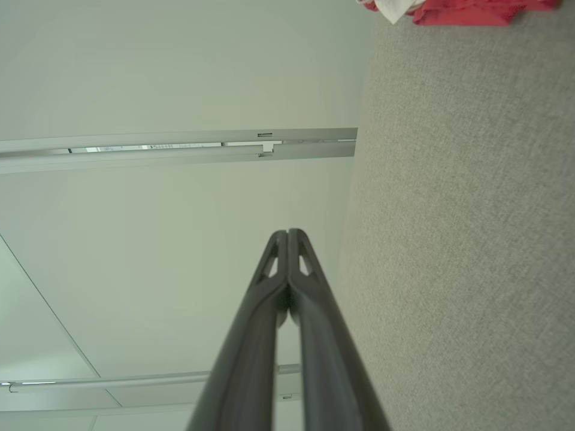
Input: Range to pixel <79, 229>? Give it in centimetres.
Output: Approximately 67.2 cm.
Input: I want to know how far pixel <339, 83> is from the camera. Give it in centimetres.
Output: The camera is 58.7 cm from pixel <339, 83>.
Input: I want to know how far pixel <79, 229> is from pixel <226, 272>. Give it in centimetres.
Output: About 37.0 cm.
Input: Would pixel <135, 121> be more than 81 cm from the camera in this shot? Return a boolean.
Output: False
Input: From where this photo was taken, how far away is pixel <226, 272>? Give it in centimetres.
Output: That's 80.7 cm.
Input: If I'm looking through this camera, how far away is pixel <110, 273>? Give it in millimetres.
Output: Around 756 mm.
